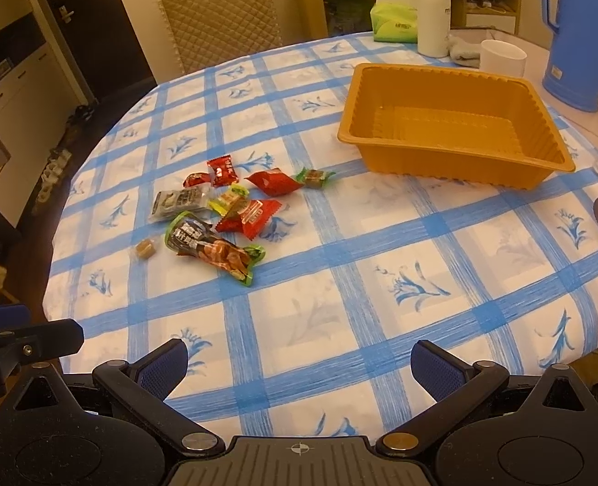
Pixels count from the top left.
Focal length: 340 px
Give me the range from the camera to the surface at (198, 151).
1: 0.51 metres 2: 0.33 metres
1
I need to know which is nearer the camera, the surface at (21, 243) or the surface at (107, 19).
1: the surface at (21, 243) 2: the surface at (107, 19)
1
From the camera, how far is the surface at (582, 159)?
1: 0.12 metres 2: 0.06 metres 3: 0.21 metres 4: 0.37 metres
4
